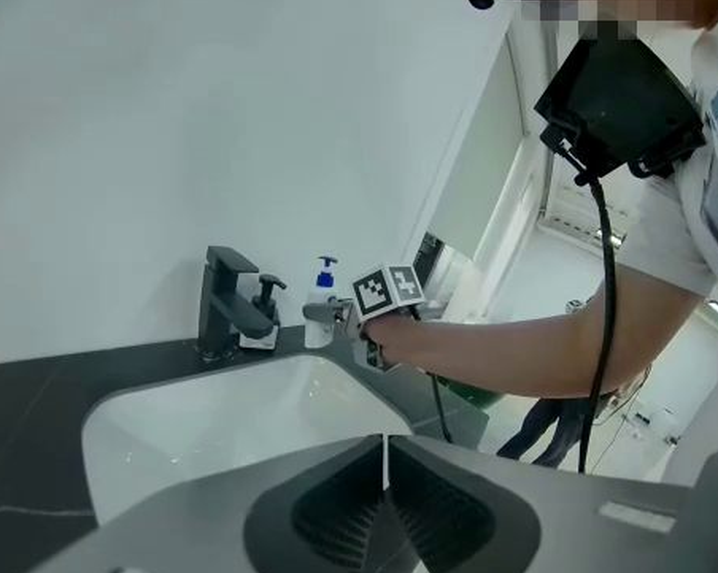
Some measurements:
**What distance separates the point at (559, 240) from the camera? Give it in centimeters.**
Approximately 343.2 centimeters

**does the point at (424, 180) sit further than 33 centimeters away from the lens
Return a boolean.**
True

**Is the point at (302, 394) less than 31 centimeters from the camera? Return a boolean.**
False

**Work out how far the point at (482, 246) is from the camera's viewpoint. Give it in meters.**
Approximately 2.083 meters

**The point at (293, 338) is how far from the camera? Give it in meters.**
Approximately 0.535 meters

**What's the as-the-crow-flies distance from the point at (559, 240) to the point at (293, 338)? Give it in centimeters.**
Approximately 479.1 centimeters

